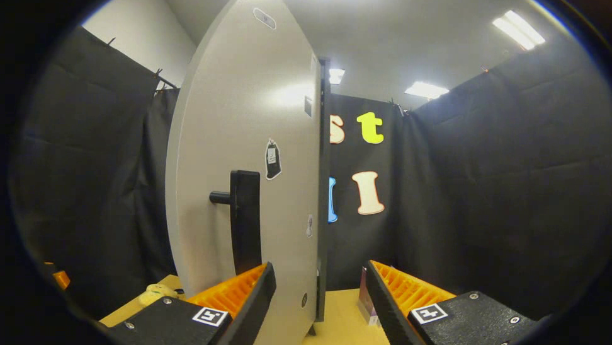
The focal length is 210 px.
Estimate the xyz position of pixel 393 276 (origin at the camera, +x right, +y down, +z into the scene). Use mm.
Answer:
(59, 81, 112)

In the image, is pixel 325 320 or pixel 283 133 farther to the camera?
pixel 325 320

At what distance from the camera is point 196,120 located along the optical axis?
5.04 inches

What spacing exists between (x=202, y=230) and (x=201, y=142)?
0.073 m

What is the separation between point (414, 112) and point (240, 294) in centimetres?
153.5

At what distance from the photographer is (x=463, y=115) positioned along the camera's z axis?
2.635 ft

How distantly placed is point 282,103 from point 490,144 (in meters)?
0.945

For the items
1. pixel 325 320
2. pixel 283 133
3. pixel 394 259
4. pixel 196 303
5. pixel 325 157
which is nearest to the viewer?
pixel 196 303

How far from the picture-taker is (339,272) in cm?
104.7

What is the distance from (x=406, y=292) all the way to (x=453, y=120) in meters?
1.173

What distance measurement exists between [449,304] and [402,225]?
1.184 metres

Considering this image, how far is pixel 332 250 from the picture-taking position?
1087mm

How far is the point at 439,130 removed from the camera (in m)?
0.999

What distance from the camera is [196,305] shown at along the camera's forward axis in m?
0.072

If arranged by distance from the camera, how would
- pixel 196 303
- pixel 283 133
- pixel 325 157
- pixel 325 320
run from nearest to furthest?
1. pixel 196 303
2. pixel 283 133
3. pixel 325 157
4. pixel 325 320

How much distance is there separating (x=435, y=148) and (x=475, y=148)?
308 millimetres

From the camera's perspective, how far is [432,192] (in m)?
1.010

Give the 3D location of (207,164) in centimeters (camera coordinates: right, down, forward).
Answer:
(-7.5, -0.7, 14.1)

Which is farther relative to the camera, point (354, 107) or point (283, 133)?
point (354, 107)

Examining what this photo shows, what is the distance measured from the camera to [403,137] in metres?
1.318

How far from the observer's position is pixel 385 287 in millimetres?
101

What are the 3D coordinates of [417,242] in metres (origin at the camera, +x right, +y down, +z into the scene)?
(0.638, 0.459, 0.976)

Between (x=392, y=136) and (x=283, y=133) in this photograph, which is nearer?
(x=283, y=133)
